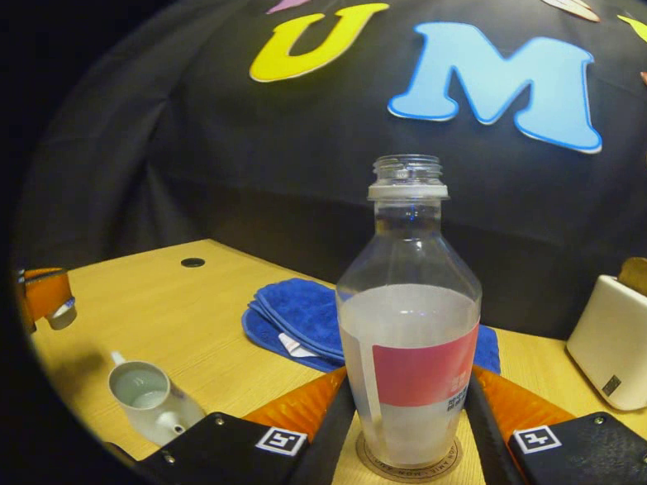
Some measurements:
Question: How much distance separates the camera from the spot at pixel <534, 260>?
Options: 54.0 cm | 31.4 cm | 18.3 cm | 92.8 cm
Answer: 31.4 cm

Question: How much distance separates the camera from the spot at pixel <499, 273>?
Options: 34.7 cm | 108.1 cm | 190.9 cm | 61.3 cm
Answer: 34.7 cm

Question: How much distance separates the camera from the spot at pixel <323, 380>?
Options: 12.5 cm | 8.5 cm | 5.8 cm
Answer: 12.5 cm

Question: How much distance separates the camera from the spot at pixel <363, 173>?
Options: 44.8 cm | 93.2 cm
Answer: 44.8 cm

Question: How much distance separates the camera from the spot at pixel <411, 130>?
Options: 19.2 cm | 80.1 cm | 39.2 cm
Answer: 39.2 cm

